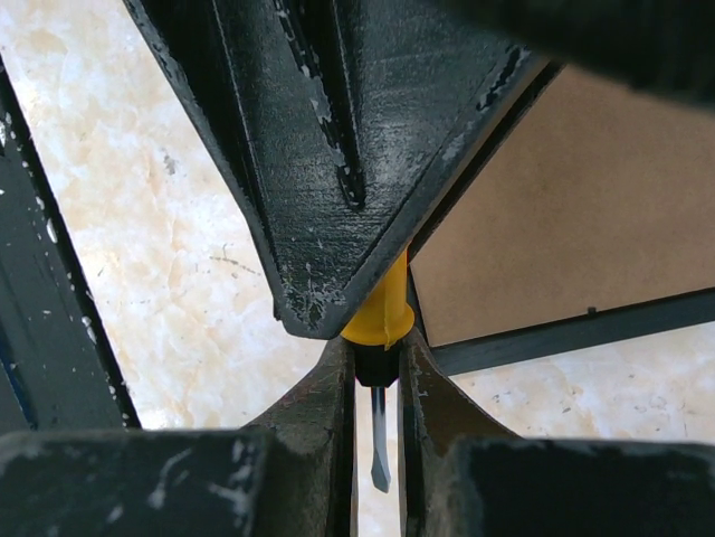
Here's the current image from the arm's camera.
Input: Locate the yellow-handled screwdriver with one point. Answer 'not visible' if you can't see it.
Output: (379, 313)
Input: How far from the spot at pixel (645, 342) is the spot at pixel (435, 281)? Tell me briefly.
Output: Around 0.12 metres, point to point.
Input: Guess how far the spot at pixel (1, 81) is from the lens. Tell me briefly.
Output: Roughly 0.30 metres from the viewpoint.
